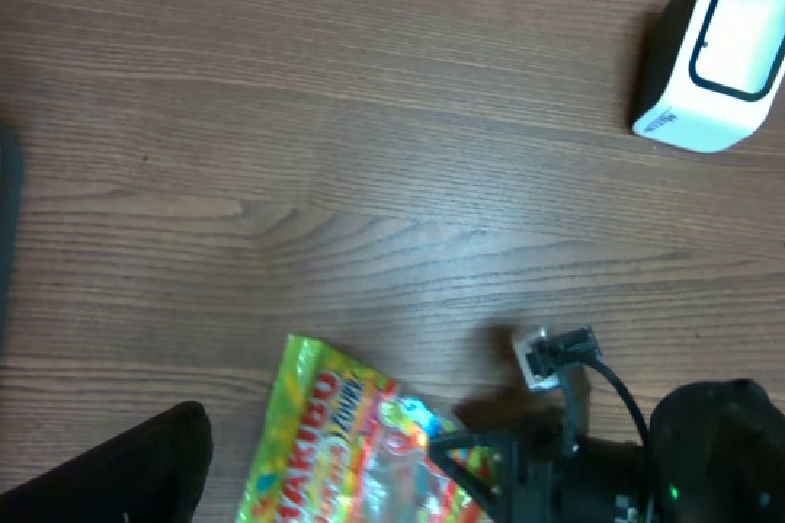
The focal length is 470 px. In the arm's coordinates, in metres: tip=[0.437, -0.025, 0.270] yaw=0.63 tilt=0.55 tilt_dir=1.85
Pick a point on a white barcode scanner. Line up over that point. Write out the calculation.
White barcode scanner: pixel (723, 41)
Spot straight below the gripper: (378, 327)
Error right in the picture ≈ 0.242 m
Error up in the picture ≈ 0.212 m
Picture right, in the arm's axes = (cos(yaw), sin(yaw)) = (cos(0.63), sin(0.63)) = (0.808, 0.589)
Picture up, in the arm's axes = (-sin(yaw), cos(yaw)) = (-0.589, 0.808)
Move = error right * picture right + error up * picture up = 0.242 * (0.808, 0.589) + 0.212 * (-0.589, 0.808) = (0.071, 0.314) m
New position = tip + move = (0.437, -0.025) + (0.071, 0.314) = (0.508, 0.289) m
Length of the move = sqrt(0.071^2 + 0.314^2) = 0.322 m
Lined up to begin with (within 0.02 m)? 0.322 >= 0.02, so no
